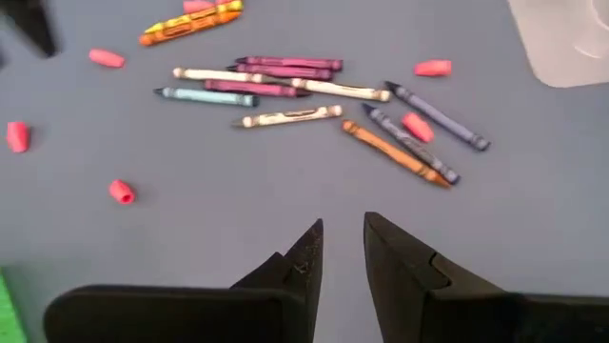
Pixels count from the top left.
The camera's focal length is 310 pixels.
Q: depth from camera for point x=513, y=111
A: 23.6 centimeters
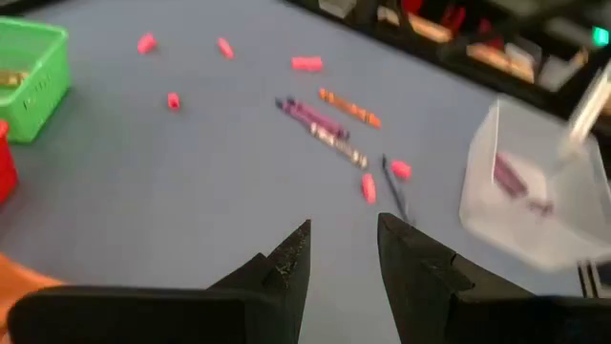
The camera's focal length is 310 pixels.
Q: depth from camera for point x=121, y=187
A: 27.1 centimeters
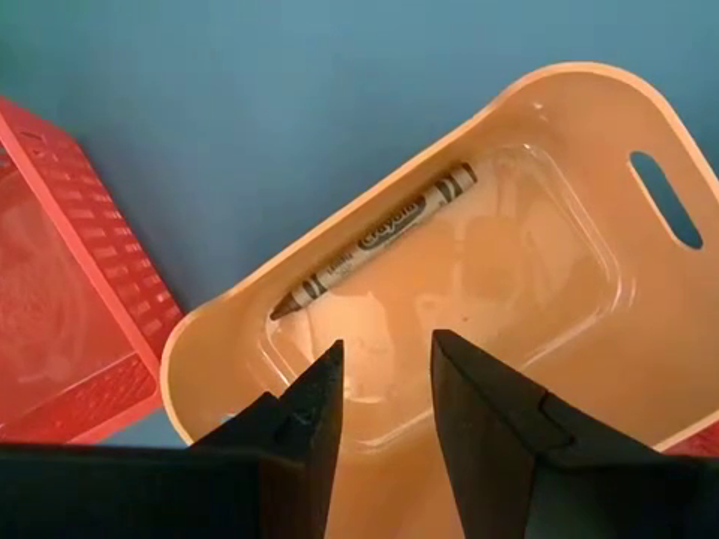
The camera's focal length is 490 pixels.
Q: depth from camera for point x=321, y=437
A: 6.5 centimeters
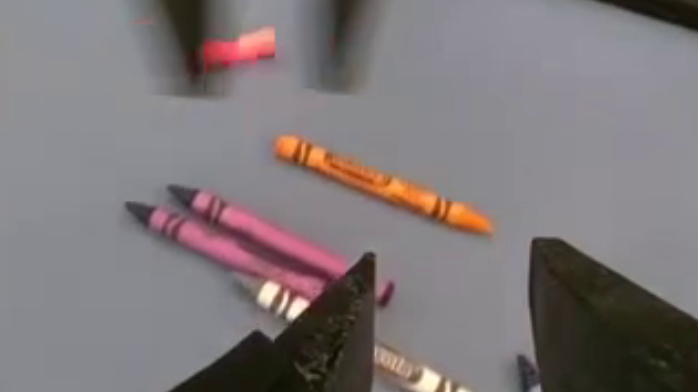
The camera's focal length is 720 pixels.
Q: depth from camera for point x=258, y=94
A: 31.9 centimeters
